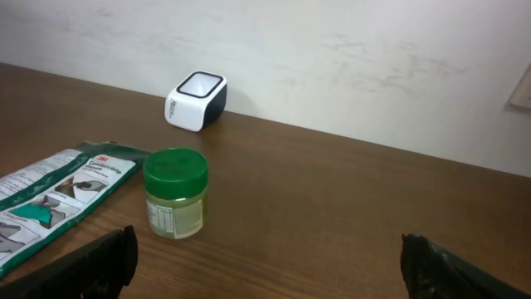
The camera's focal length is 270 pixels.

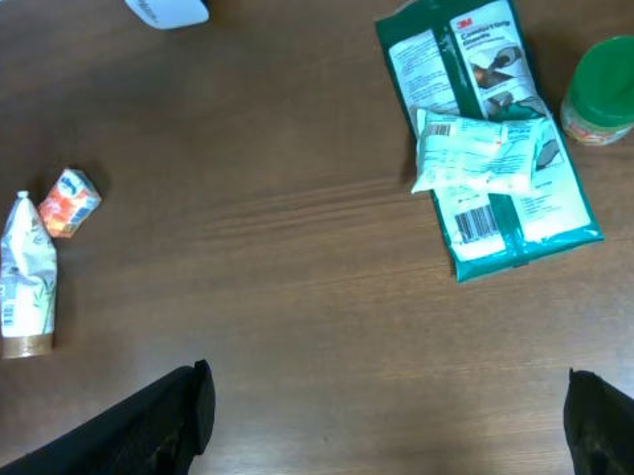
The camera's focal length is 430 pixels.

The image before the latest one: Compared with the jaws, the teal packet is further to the left in the image.
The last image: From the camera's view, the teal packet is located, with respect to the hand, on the right.
